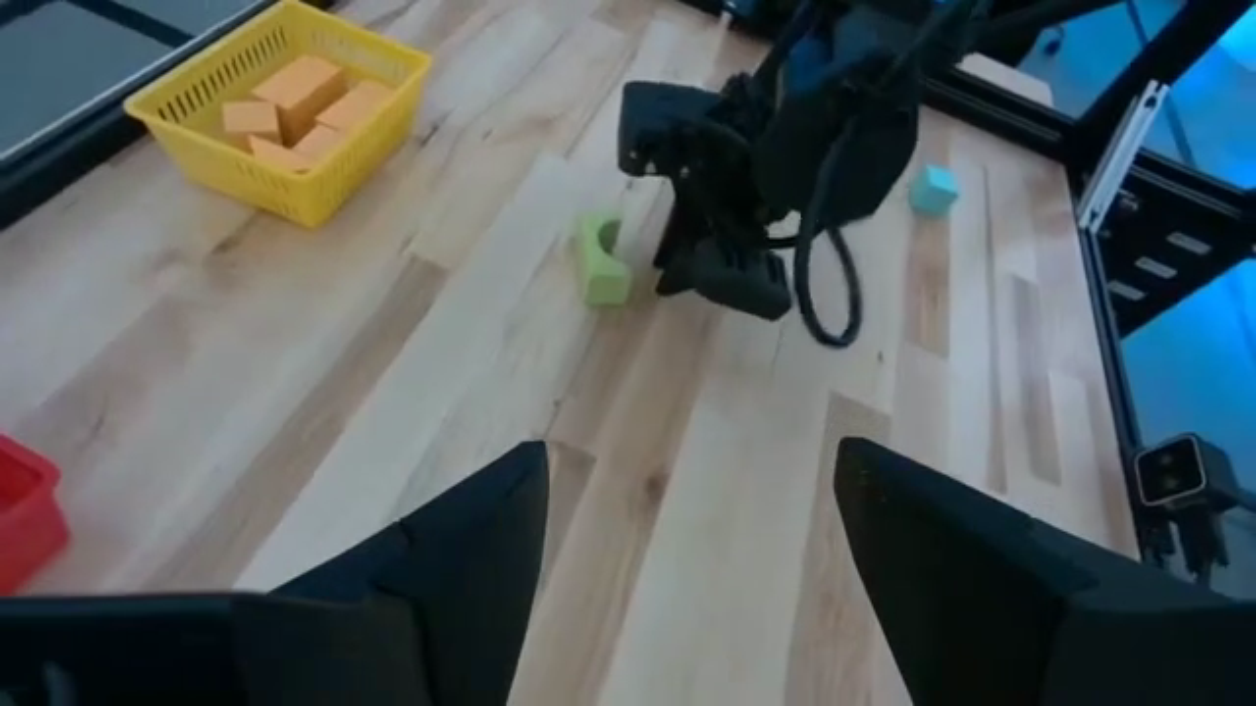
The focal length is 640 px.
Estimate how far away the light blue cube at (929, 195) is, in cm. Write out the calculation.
True size ≈ 4.2 cm
Opposite edges: (919, 210), (948, 171)
Size in the image = √((948 − 919)² + (210 − 171)²) = 49 px
Distance from the camera = focal length × true size / size in the image = 640 × 4.2 / 49 = 54.9 cm
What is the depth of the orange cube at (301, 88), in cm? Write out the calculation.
True size ≈ 3.8 cm
Opposite edges: (287, 67), (318, 113)
Size in the image = √((318 − 287)² + (113 − 67)²) = 55 px
Distance from the camera = focal length × true size / size in the image = 640 × 3.8 / 55 = 44.2 cm
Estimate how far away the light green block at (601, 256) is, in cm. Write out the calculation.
True size ≈ 6.5 cm
Opposite edges: (596, 213), (608, 305)
Size in the image = √((608 − 596)² + (305 − 213)²) = 93 px
Distance from the camera = focal length × true size / size in the image = 640 × 6.5 / 93 = 44.7 cm
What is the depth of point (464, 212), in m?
0.450
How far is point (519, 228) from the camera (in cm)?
45.4
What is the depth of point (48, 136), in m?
0.378
